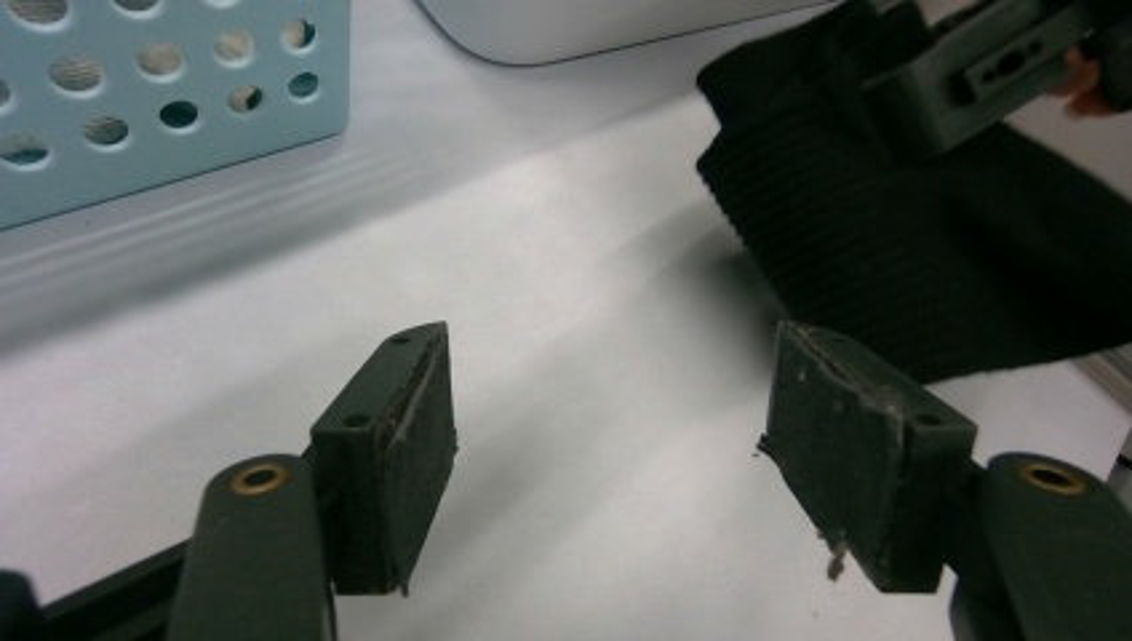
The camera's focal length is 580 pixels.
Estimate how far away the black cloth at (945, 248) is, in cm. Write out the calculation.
True size: about 10.9 cm
Endpoints: (719, 63), (1074, 354)
Apparent size = sqrt((1074 - 719)^2 + (354 - 63)^2) = 459 px
Distance from the camera = focal length * true size / apparent size = 580 * 10.9 / 459 = 13.8 cm
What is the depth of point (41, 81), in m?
0.111
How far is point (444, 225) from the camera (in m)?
0.170
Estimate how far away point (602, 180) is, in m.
0.198
